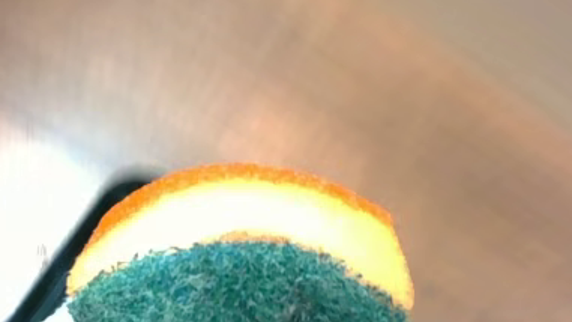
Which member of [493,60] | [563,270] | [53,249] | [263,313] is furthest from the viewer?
[493,60]

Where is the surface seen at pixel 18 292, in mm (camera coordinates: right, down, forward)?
(-169, 83, 291)

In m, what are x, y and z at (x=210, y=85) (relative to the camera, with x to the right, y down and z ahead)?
(-0.060, -0.060, 0.387)

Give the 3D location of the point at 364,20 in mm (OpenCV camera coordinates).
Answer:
(69, -126, 453)

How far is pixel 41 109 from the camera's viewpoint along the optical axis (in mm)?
341

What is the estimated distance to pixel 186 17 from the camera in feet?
1.326

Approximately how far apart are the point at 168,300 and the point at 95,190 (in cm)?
29.1

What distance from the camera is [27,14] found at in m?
0.366

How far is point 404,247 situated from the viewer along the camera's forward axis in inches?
15.05

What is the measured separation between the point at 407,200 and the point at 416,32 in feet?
0.523

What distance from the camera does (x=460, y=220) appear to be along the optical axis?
1.327ft

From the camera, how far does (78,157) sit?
0.335 meters

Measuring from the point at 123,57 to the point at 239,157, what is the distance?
0.119 meters

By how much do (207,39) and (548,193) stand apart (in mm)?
321

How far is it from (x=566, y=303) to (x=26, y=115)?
44.3 centimetres

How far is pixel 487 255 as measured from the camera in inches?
15.76

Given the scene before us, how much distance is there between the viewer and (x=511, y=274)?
40.0 centimetres

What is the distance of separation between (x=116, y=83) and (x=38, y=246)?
0.437ft

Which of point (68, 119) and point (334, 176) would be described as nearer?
point (68, 119)

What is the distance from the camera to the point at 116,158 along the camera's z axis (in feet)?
1.125

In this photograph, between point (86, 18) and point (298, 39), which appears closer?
point (86, 18)

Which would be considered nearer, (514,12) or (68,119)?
(68,119)

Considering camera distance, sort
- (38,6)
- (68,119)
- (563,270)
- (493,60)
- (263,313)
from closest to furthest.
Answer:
(263,313), (68,119), (38,6), (563,270), (493,60)
